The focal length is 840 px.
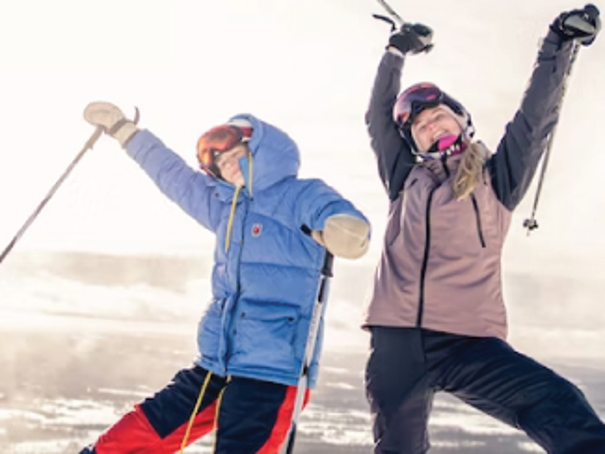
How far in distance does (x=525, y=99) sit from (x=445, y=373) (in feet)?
4.42

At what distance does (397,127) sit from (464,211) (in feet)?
2.13

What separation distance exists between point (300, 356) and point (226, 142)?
128 centimetres

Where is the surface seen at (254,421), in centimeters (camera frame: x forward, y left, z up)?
(423, 25, -100)

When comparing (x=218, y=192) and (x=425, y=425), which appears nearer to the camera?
(x=425, y=425)

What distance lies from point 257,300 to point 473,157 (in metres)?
1.33

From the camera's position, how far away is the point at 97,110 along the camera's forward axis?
17.4ft

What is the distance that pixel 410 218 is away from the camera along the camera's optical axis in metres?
4.15

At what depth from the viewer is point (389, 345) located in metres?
4.01

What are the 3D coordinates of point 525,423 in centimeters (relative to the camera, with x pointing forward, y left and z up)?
(364, -97, -85)

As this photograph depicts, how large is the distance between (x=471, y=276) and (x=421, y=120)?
87 cm

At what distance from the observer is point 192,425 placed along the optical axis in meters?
4.39

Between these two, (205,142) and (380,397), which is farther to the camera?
(205,142)

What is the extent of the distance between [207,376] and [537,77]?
2255mm

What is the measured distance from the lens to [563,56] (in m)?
3.99

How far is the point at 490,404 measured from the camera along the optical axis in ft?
12.4

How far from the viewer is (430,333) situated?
13.0ft

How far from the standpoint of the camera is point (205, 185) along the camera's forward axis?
16.1 ft

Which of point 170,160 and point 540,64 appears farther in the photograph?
point 170,160

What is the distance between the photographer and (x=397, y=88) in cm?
454

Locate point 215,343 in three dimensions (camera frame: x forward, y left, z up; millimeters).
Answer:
(4464, 471, -627)
